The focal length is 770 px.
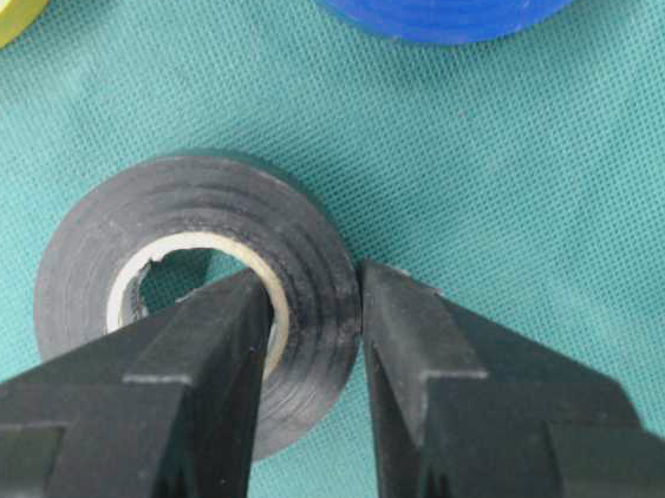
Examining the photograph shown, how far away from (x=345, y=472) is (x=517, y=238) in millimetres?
68

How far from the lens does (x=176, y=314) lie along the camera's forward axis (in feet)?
0.385

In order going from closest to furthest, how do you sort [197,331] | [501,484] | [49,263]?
[501,484]
[197,331]
[49,263]

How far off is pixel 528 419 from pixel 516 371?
1.2 cm

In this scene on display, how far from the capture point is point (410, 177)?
16.8 cm

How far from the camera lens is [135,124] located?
0.166m

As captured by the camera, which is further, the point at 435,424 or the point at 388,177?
the point at 388,177

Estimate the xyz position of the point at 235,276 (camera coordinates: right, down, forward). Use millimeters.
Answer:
(-18, 5, 143)

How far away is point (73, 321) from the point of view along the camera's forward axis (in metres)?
0.151

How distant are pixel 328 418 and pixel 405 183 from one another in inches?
2.27

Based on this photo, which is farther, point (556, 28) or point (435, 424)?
point (556, 28)

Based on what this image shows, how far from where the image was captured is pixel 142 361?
0.097 m

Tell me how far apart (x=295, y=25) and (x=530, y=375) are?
0.326 feet

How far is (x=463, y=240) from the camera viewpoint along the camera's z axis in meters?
0.171

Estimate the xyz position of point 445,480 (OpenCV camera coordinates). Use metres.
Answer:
(0.011, 0.023, 0.077)

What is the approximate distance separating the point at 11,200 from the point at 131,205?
0.131 feet

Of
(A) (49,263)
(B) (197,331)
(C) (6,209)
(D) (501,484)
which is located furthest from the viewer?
(C) (6,209)

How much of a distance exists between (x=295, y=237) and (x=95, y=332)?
4.5 cm

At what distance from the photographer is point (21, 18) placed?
150 millimetres

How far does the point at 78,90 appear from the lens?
16.4cm

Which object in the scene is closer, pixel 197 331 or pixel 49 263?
pixel 197 331

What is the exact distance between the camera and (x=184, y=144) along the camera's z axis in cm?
16.6

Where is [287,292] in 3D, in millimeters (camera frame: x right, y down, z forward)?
(-9, 8, 148)
